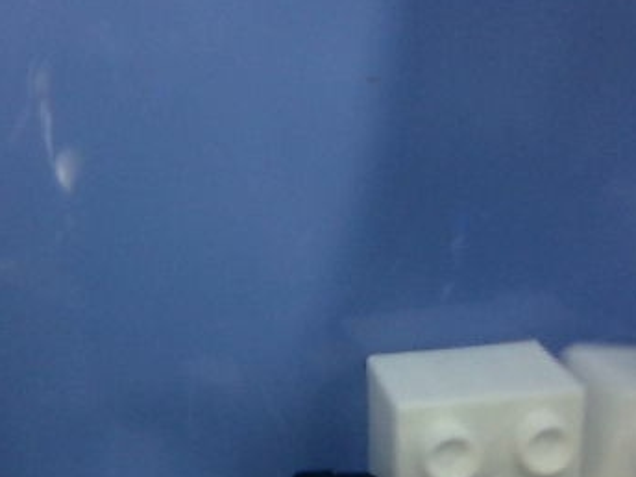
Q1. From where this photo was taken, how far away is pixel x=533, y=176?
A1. Depth: 16 cm.

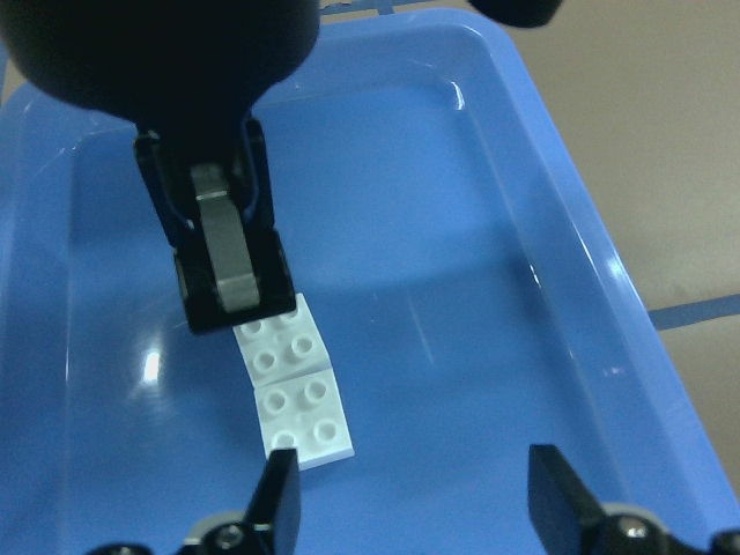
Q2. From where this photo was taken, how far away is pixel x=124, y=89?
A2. Depth: 10 cm.

